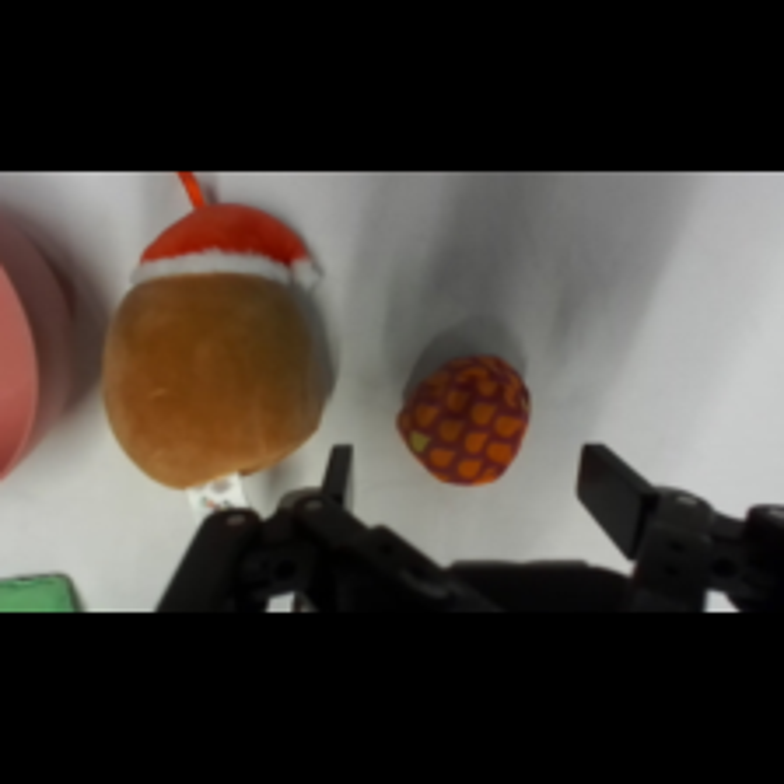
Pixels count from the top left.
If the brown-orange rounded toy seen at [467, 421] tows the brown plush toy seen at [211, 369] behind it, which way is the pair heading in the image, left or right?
Right
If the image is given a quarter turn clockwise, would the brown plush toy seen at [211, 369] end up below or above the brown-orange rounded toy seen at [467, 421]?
Above
